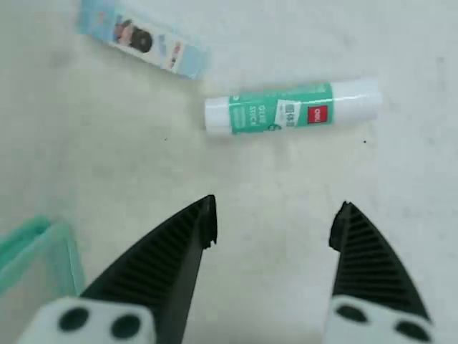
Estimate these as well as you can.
**How wide must the gripper open to fit around the glue stick?**
0.019 metres.

**How long is the glue stick please?
[A] 0.088 metres [B] 0.152 metres**
A

**Checking: how far is the red label from my camera right now?
[A] 0.163 metres [B] 0.445 metres [C] 0.269 metres**
A

**Tell me how far it is between the glue stick at (328, 103) and the red label at (317, 112).**
0.007 metres.

